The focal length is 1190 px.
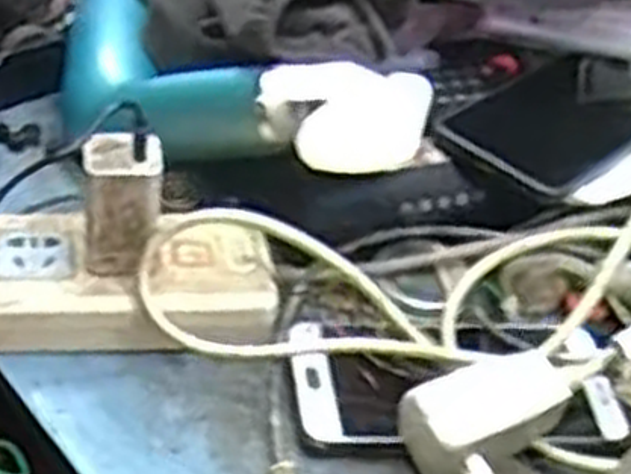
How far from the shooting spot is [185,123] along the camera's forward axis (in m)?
0.61

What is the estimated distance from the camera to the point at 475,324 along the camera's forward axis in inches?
23.41

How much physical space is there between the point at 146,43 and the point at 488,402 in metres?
0.30

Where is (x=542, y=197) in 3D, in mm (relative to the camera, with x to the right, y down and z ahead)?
(115, -20, 619)

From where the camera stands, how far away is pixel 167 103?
618 mm

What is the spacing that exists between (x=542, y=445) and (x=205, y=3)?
0.29 m

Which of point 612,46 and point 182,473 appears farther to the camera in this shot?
point 612,46

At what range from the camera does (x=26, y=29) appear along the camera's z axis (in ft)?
2.29

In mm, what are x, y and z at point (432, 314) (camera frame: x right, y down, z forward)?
(57, 38, 589)

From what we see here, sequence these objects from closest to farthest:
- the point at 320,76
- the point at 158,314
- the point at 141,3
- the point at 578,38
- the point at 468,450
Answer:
the point at 468,450, the point at 158,314, the point at 320,76, the point at 141,3, the point at 578,38

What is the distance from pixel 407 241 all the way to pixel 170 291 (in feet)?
0.44

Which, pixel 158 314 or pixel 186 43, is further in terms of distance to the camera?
pixel 186 43

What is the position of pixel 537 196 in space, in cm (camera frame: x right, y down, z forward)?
(11.3, -2.1, 61.8)

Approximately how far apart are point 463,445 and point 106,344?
0.567 ft

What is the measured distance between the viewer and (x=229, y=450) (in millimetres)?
524

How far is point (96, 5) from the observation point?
72.2 centimetres

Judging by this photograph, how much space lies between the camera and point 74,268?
0.56 meters

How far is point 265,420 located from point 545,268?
0.579 feet

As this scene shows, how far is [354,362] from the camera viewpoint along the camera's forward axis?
55.7 centimetres

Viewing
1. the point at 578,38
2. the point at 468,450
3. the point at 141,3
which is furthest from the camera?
the point at 578,38

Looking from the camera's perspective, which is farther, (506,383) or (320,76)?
(320,76)

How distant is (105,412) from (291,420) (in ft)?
0.28

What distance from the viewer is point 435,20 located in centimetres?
80.6
